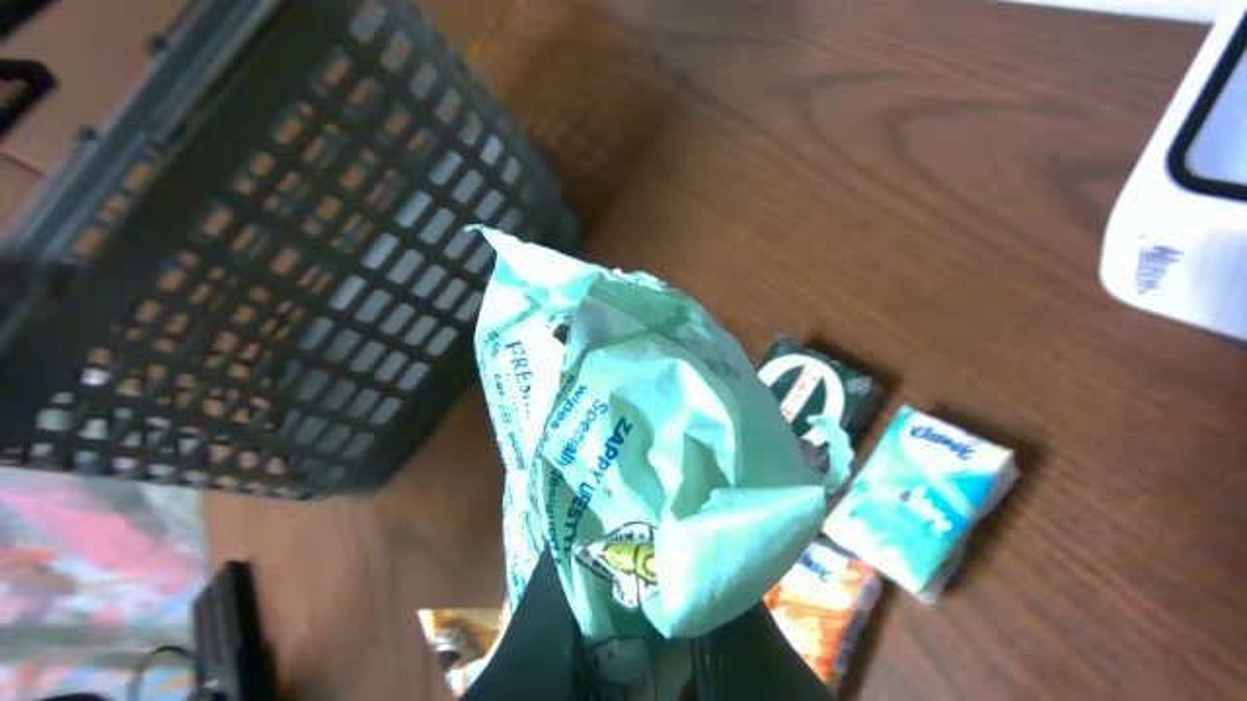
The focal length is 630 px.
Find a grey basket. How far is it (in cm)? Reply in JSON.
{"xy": [240, 304], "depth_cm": 38.7}
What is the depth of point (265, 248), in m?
0.377
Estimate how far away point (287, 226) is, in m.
0.378
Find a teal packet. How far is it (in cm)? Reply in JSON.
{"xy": [938, 476], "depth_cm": 27.6}
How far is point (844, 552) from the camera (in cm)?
29.3
